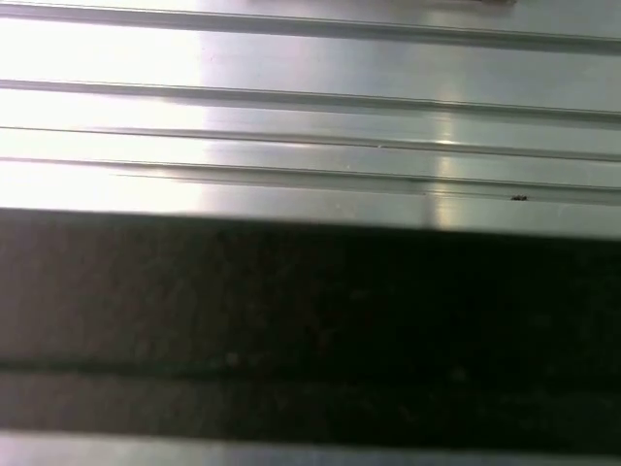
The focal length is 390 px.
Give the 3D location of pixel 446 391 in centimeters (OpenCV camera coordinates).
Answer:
(4.8, 5.3, 13.2)

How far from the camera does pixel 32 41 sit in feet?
0.641

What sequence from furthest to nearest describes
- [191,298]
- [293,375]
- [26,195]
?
[26,195] → [191,298] → [293,375]

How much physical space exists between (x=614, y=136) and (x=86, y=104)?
279 mm

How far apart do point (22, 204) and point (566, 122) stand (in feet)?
0.939

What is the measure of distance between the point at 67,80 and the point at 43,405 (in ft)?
0.513

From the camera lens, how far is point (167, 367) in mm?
131

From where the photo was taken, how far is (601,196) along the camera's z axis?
0.202 meters

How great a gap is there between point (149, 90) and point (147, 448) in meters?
0.166

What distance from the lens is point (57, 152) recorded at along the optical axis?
196 mm

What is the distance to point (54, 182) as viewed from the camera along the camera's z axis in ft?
0.642

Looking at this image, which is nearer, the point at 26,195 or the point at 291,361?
the point at 291,361

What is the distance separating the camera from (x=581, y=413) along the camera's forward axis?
13.3 cm

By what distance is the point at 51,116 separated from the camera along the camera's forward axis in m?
0.196

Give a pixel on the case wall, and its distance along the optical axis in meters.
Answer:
[310, 310], 0.132 meters

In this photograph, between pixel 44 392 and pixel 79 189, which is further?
pixel 79 189

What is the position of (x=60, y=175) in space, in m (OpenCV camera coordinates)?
(-0.128, -0.032, 0.196)

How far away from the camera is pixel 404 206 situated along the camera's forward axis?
19.7 cm

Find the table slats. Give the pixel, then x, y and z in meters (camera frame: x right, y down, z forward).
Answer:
(310, 98), at (0.001, -0.072, 0.200)
